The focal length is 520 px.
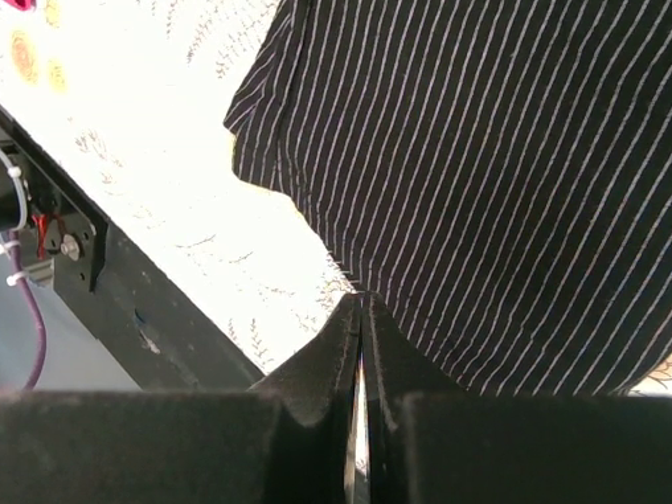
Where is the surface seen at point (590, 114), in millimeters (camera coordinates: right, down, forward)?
(74, -40, 145)

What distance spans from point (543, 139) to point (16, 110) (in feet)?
1.24

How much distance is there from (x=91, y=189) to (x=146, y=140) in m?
0.08

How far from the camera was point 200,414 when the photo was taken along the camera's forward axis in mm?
35

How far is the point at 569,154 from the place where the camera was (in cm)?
15.3

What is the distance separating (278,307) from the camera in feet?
0.89

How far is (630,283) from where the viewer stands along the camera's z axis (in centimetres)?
15.3

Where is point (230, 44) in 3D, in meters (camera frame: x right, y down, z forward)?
(-0.047, -0.093, 0.234)

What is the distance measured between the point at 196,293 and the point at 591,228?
0.23m

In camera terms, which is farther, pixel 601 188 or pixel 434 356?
pixel 434 356

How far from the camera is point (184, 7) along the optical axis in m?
0.24

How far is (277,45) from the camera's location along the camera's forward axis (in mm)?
213

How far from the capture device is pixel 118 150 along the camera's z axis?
31.7 centimetres

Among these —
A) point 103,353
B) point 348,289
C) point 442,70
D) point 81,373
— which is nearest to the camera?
point 442,70

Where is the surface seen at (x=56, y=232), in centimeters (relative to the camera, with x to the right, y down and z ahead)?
(-20.6, -1.5, 39.4)

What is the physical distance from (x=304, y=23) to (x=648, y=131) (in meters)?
0.13

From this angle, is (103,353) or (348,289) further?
(103,353)

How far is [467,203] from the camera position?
180 mm

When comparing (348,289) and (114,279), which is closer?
(348,289)

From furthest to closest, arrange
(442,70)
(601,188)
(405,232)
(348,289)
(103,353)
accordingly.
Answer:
(103,353) > (348,289) > (405,232) > (442,70) > (601,188)

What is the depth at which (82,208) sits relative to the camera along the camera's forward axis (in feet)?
1.18

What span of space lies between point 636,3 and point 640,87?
0.02 meters

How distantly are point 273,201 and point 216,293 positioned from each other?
80 mm
